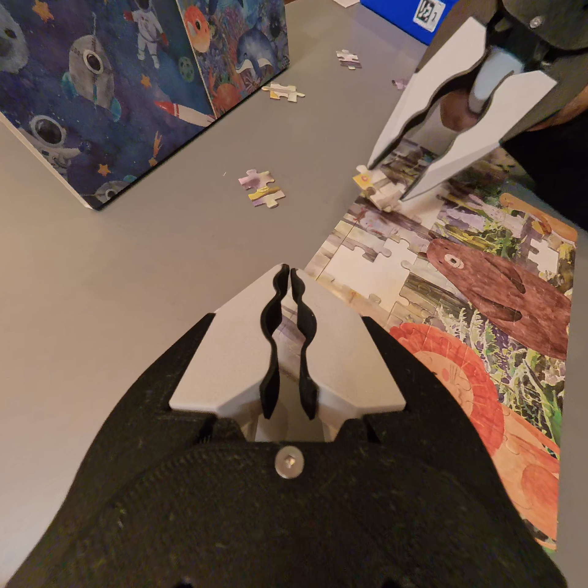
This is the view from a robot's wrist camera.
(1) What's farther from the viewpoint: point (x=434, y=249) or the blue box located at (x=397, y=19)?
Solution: The blue box located at (x=397, y=19).
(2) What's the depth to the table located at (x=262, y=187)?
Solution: About 8.9 inches.
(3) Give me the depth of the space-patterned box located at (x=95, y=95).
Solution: About 6.5 inches.
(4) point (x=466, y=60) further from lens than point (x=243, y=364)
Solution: Yes.
